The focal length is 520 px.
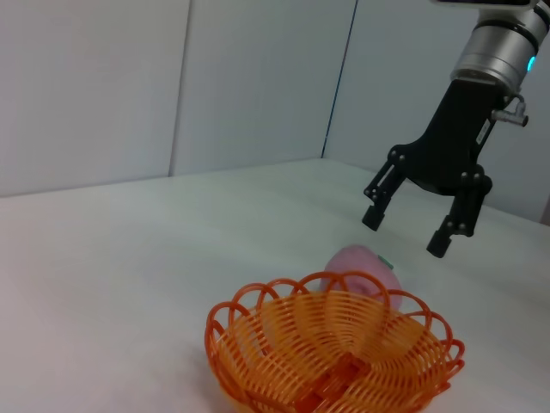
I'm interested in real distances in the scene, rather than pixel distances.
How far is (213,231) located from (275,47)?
32.8 centimetres

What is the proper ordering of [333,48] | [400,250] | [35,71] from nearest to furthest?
[35,71]
[400,250]
[333,48]

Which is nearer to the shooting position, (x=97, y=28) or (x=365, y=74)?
(x=97, y=28)

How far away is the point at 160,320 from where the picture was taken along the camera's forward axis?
1.149 ft

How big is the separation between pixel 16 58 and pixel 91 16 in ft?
0.272

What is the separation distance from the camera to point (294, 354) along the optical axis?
32.0 cm

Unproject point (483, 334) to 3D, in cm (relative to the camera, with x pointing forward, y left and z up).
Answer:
(41.1, -16.7, -9.8)

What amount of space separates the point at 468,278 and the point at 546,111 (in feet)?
1.190

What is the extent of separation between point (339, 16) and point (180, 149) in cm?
35.2

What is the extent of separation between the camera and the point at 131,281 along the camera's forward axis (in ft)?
1.290

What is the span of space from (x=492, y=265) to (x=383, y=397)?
1.048ft

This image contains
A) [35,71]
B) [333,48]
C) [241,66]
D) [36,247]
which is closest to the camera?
[36,247]

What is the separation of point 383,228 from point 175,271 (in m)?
0.290

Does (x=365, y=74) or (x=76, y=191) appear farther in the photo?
(x=365, y=74)

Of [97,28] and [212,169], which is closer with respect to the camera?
[97,28]

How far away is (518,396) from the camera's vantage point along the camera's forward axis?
0.340m

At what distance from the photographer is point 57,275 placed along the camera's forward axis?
0.383 m

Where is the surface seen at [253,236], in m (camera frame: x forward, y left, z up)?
(0.523, 0.015, -0.027)

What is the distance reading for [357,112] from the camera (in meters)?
0.888

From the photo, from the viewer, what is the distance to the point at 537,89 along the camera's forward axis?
0.744 meters

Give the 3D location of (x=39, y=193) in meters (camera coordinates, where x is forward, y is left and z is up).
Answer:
(0.536, 0.233, 0.016)

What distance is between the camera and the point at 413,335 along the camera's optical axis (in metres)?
0.342

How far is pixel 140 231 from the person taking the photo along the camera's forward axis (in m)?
0.484
